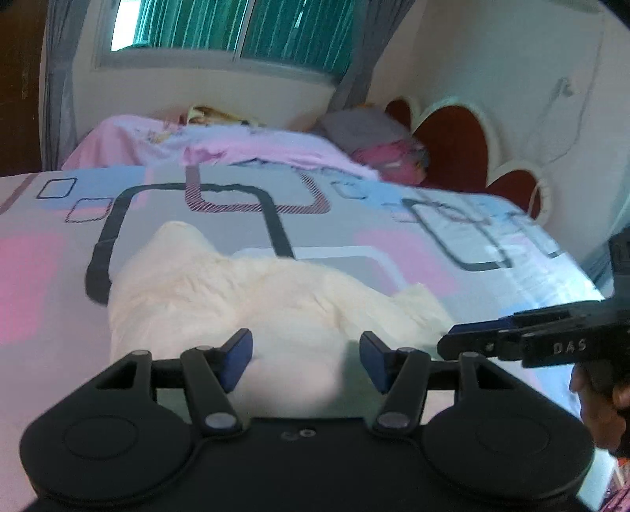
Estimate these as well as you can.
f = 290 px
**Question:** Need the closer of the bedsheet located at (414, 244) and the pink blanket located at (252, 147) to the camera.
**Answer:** the bedsheet

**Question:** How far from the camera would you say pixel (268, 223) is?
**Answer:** about 42.7 cm

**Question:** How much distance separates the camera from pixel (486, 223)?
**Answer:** about 74.1 cm

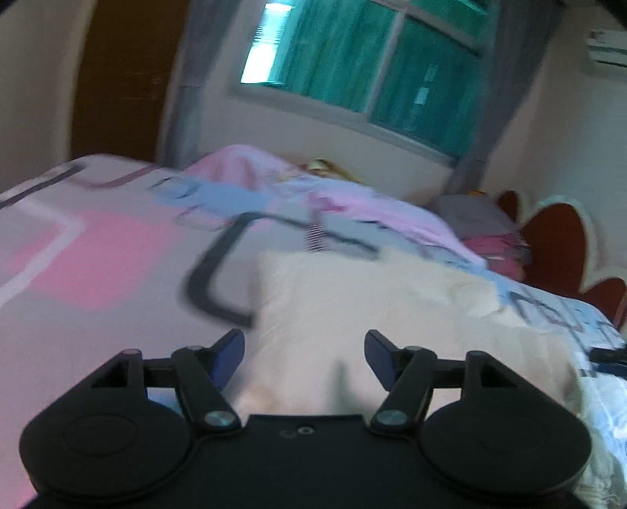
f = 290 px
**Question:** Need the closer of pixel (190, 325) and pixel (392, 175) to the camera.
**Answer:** pixel (190, 325)

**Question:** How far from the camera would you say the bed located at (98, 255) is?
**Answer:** about 25.6 cm

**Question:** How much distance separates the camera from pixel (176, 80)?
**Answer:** about 133.3 cm

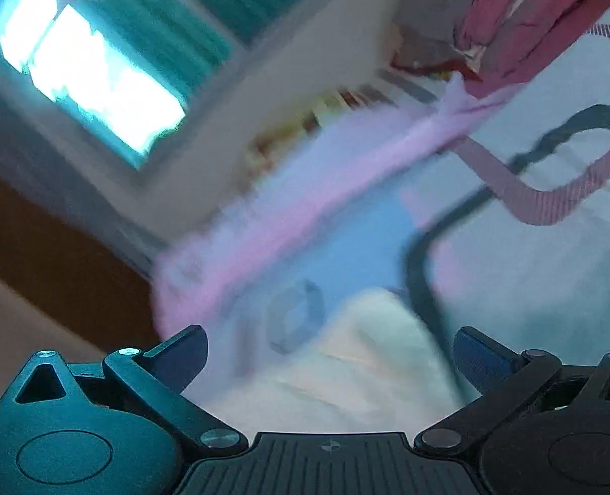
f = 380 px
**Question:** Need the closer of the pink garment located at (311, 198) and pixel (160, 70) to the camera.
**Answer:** the pink garment located at (311, 198)

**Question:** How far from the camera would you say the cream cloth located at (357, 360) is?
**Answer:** about 29.5 cm

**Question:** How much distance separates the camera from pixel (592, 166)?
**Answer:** about 21.6 cm

